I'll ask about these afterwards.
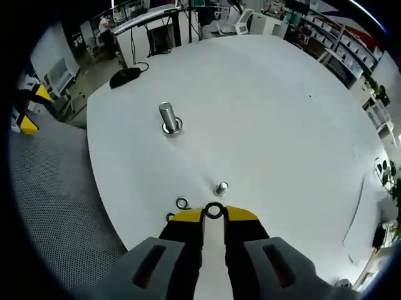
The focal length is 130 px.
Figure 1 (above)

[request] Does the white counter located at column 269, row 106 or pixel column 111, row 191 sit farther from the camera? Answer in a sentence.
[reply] As for the white counter located at column 269, row 106 and pixel column 111, row 191, the farther away is the white counter located at column 269, row 106.
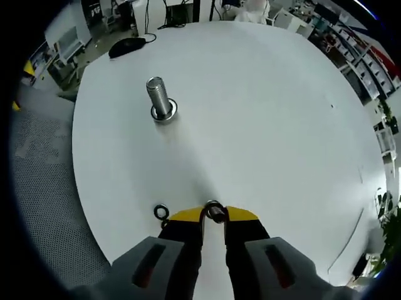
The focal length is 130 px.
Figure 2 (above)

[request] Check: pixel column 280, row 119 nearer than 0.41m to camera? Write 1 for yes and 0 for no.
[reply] 1
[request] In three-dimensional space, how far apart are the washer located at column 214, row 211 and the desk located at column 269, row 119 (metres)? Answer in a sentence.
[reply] Measured point to point, the washer located at column 214, row 211 and the desk located at column 269, row 119 are 0.158m apart.
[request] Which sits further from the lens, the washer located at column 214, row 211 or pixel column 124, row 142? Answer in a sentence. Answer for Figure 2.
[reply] Checking pixel column 124, row 142 against the washer located at column 214, row 211, the farther from the camera turns out to be pixel column 124, row 142.
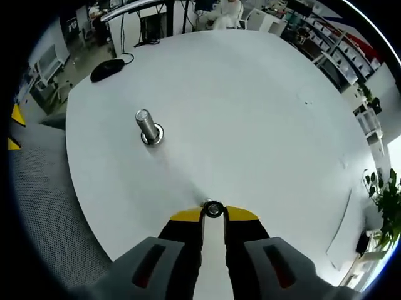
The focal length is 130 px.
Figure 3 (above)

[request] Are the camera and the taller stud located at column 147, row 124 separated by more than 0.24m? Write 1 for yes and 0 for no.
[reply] 0
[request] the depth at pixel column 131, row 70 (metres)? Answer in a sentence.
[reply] The photo places pixel column 131, row 70 at a depth of 0.253m.
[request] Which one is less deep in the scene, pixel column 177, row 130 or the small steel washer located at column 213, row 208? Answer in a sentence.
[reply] Checking pixel column 177, row 130 against the small steel washer located at column 213, row 208, the one with less depth is the small steel washer located at column 213, row 208.
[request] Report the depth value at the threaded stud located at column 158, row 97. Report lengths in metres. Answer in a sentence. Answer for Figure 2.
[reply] The threaded stud located at column 158, row 97 is at a depth of 0.126m.
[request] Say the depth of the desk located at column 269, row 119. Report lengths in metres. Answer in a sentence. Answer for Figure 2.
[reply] The desk located at column 269, row 119 appears at a camera distance of 0.190m.
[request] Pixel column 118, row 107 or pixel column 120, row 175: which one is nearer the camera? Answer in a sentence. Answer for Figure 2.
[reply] Between pixel column 118, row 107 and pixel column 120, row 175, the lens is nearest to pixel column 120, row 175.
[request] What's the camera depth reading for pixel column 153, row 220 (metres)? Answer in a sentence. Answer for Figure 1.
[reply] The distance from the camera to pixel column 153, row 220 is 0.171m.
